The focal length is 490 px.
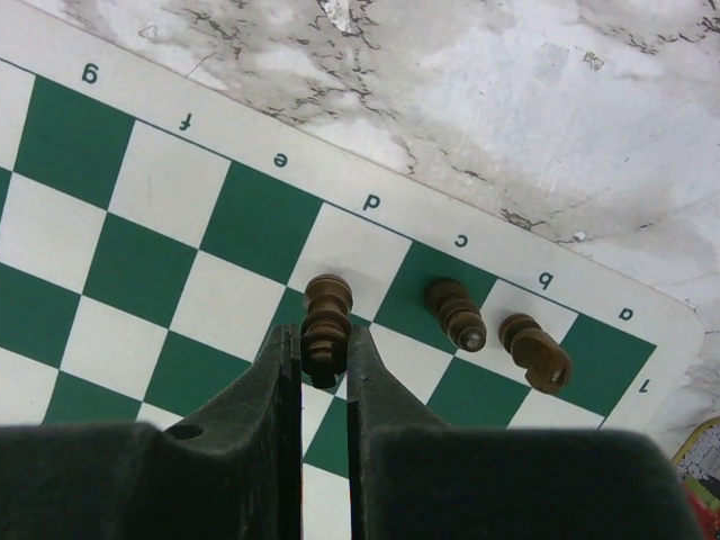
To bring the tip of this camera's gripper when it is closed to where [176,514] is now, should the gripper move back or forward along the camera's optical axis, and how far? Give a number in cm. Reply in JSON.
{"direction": "back", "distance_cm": 10.9}

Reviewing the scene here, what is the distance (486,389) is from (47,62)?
20.9 cm

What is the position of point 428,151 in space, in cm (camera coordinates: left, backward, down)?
(-2.5, -18.0, -4.3)

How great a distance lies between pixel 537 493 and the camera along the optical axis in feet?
0.102

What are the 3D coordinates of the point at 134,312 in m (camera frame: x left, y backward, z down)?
(0.091, -0.195, 0.017)

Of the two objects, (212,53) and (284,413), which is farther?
(212,53)

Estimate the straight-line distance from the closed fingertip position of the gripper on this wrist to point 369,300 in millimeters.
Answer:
49

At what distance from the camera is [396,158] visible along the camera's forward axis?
0.181m

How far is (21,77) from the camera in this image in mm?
169

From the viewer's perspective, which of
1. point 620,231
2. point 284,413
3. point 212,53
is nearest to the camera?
point 284,413

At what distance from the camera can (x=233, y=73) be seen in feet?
0.562

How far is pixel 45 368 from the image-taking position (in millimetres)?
201

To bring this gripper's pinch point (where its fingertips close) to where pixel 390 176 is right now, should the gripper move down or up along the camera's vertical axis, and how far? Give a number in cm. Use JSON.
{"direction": "up", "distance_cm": 5.4}

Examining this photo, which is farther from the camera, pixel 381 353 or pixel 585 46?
pixel 381 353

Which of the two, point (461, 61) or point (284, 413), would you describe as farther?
point (461, 61)

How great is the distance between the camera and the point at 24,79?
169 millimetres

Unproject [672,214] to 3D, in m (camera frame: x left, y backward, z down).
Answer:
(-0.119, -0.189, -0.021)

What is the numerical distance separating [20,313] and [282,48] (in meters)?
0.148

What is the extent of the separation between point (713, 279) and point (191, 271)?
0.679ft

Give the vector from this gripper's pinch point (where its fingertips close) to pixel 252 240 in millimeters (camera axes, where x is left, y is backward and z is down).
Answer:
(32, -39, -31)

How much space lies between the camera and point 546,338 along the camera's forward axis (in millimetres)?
176

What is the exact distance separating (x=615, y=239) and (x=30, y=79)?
0.737ft

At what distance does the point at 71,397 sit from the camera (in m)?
0.205

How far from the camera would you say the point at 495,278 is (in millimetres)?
194

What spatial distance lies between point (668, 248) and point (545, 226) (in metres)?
0.050

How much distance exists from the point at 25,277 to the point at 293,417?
163 millimetres

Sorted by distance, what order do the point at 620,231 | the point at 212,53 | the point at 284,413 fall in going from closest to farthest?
1. the point at 284,413
2. the point at 212,53
3. the point at 620,231
